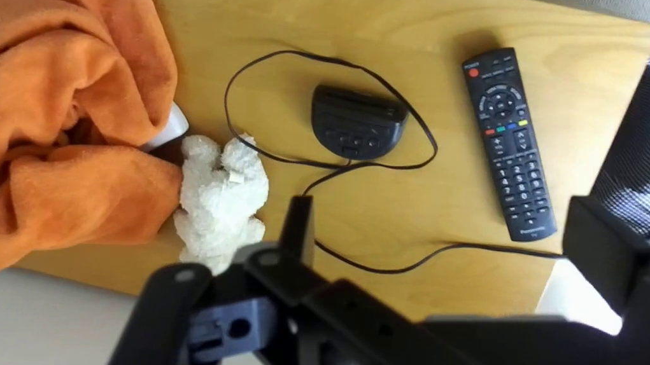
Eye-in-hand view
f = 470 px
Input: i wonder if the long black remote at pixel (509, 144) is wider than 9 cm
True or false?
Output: False
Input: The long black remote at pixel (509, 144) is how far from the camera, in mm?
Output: ~462 mm
